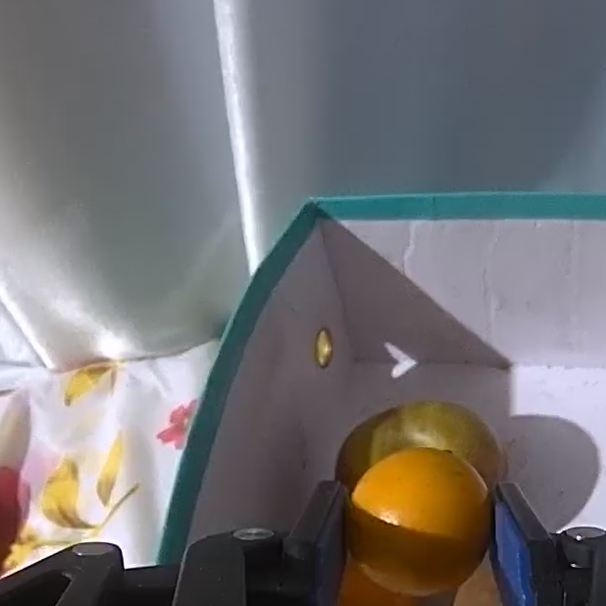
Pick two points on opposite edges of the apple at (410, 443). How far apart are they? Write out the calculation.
Physical span ≈ 6.2 cm
Edges: (340, 446), (496, 441)
Apparent span = √((496 - 340)² + (446 - 441)²) = 156 px
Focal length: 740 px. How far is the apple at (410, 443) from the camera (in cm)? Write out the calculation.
Depth = focal length × physical span / apparent span = 740 × 6.2 / 156 = 29.4 cm
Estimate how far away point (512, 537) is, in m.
0.116
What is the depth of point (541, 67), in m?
0.350
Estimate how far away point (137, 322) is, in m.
0.387
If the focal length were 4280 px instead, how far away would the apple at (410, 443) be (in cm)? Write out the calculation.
Depth = focal length × physical span / apparent span = 4280 × 6.2 / 156 = 170.1 cm
